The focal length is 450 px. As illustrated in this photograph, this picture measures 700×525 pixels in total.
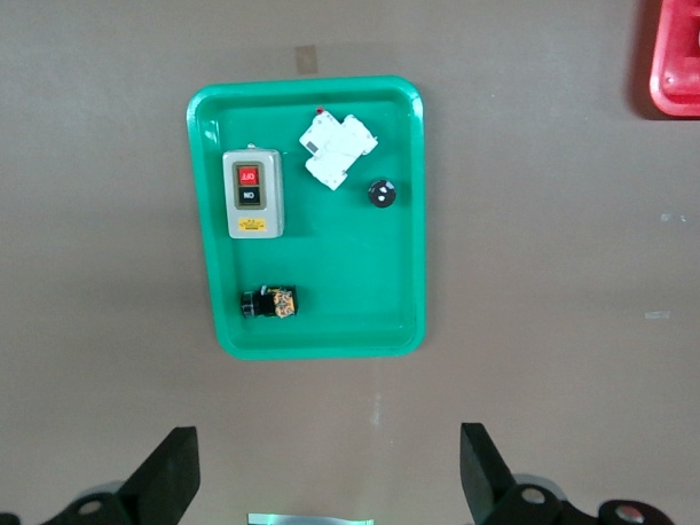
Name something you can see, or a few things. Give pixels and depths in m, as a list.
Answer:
- green tray (335, 318): 0.583 m
- counter (382, 193): 0.487 m

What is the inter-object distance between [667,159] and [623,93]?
97mm

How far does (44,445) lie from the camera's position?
660 millimetres

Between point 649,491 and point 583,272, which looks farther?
point 649,491

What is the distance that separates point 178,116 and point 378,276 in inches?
12.13

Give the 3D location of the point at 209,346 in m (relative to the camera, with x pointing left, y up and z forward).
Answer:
(0.191, -0.114, 0.605)

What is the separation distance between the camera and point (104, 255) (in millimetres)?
577

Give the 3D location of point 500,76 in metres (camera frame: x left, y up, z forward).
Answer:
(-0.170, 0.211, 0.498)

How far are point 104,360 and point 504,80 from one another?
0.630 metres

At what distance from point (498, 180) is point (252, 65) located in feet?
1.039

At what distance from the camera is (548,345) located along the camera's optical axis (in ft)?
1.909

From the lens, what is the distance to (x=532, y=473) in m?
0.637

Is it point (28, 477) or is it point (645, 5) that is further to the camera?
point (28, 477)

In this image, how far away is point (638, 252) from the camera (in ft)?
1.783

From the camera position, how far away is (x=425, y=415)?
618mm

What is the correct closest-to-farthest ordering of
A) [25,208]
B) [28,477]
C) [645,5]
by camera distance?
1. [645,5]
2. [25,208]
3. [28,477]

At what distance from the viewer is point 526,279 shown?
559mm

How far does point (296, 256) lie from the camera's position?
56.4 centimetres
